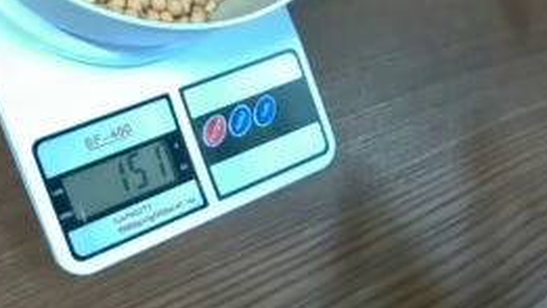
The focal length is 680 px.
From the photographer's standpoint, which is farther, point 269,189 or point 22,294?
point 269,189

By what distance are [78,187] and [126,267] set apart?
46mm

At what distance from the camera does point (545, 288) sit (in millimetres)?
418

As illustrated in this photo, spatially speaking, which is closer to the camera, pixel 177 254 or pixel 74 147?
pixel 74 147

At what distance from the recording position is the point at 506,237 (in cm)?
41.2

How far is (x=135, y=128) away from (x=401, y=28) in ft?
0.598

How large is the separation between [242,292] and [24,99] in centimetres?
13.8

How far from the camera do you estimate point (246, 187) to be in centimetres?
32.6

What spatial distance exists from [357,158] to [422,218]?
0.166ft

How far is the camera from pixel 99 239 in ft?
0.941

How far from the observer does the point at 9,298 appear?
0.918 feet

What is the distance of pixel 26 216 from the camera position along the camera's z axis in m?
0.289

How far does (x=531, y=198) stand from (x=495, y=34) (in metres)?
0.101

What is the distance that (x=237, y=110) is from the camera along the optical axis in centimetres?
32.6

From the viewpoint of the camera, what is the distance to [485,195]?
0.411 meters

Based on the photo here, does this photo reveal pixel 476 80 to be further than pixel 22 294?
Yes

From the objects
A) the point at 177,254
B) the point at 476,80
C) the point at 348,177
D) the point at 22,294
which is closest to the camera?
the point at 22,294

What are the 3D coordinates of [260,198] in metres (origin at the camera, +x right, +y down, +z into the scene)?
(-0.007, 0.022, 0.344)

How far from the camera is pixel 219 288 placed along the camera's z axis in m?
0.325

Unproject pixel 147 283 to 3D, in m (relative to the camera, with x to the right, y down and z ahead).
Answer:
(-0.059, 0.060, 0.309)

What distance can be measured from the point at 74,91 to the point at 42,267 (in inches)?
3.10

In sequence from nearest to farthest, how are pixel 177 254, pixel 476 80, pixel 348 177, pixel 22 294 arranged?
pixel 22 294, pixel 177 254, pixel 348 177, pixel 476 80

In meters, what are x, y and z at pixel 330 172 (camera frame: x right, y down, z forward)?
(0.028, 0.010, 0.366)
